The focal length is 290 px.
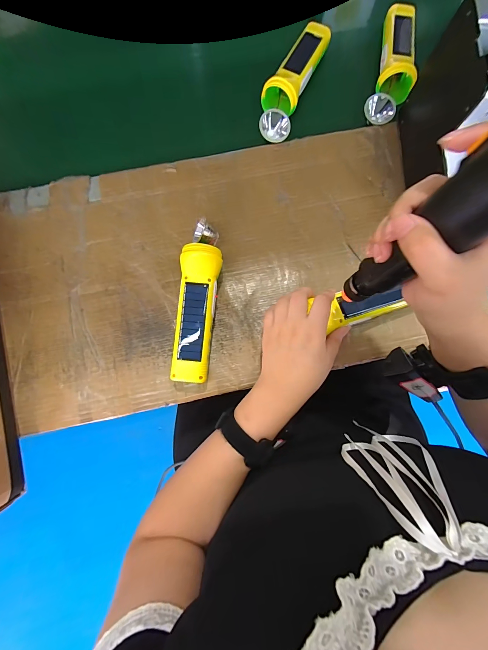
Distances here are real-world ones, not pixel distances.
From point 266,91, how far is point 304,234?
221 millimetres

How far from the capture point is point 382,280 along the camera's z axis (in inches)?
9.36

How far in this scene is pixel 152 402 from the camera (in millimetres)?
357

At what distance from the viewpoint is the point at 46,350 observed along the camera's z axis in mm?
370

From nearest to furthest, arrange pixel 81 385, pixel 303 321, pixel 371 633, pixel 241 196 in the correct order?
pixel 371 633
pixel 303 321
pixel 81 385
pixel 241 196

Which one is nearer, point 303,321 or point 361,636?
point 361,636

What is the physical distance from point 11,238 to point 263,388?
39.8 centimetres

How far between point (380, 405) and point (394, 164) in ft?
1.172

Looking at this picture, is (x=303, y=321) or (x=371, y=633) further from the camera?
(x=303, y=321)

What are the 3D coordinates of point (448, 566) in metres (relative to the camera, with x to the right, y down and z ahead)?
(0.110, 0.130, 0.155)

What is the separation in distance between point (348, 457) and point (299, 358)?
103mm

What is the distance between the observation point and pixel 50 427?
0.352 m

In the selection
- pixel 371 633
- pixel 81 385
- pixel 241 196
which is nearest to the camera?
pixel 371 633

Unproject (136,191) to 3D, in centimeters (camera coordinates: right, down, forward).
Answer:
(-15.5, -19.3, 41.4)

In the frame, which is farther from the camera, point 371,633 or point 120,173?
point 120,173

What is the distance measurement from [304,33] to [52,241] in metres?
0.488

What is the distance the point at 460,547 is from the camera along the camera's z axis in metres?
0.164

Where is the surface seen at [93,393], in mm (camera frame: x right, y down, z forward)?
(-188, 86, 358)

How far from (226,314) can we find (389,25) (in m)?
0.527

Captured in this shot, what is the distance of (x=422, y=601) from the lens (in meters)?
0.151

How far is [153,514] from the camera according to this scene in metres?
0.306

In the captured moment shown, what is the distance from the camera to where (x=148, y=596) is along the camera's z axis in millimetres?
223

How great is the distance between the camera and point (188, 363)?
0.335m
